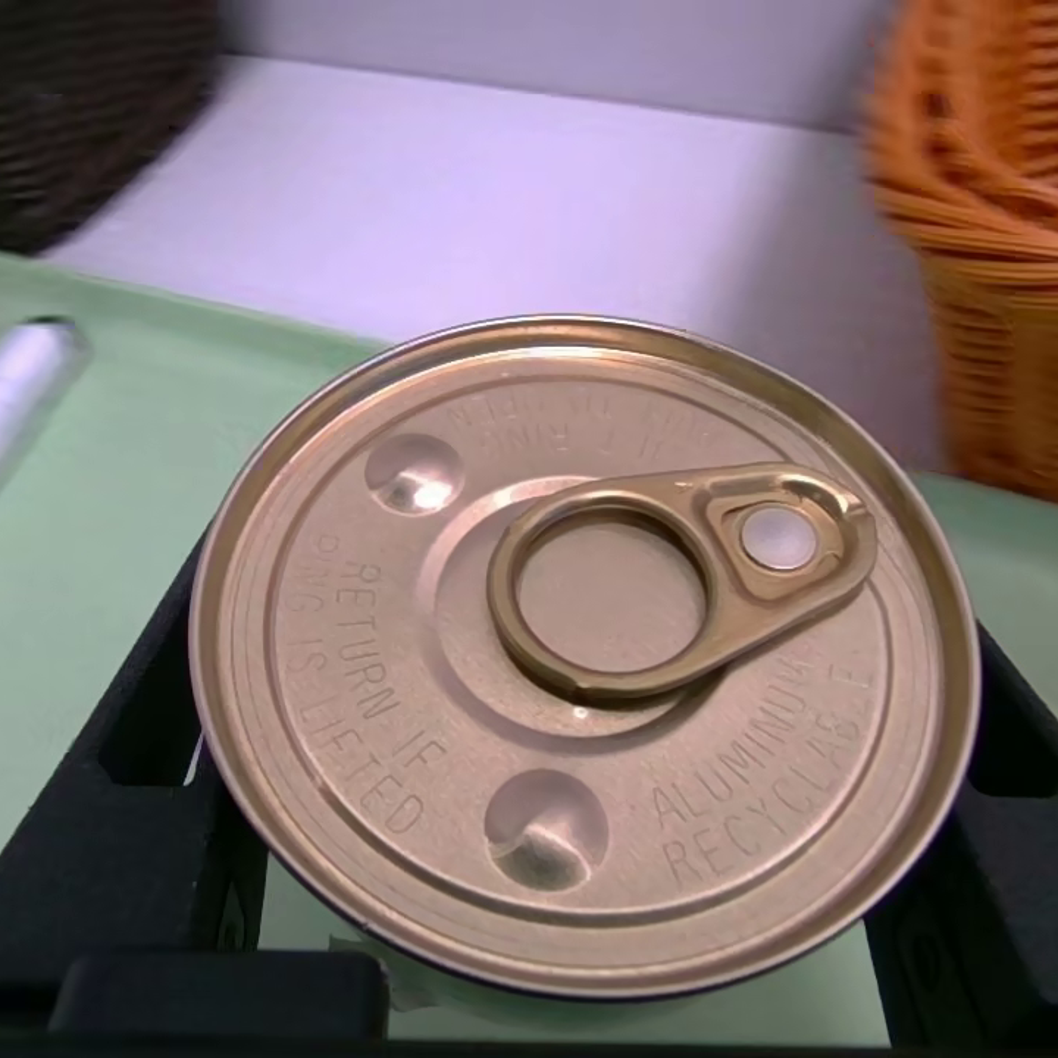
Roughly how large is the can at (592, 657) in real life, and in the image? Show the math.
Real size ≈ 6.7 cm
Edge pixels: (191, 657), (976, 657)
Apparent size = 976 - 191 = 785 px
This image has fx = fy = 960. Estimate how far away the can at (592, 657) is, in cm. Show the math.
Distance = focal length × real size / apparent size = 960 × 6.7 / 785 = 8.2 cm
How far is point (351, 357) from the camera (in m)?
0.251
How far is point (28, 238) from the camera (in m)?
0.298
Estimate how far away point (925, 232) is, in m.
0.146
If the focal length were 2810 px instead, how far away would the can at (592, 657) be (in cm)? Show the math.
Distance = focal length × real size / apparent size = 2810 × 6.7 / 785 = 24.0 cm
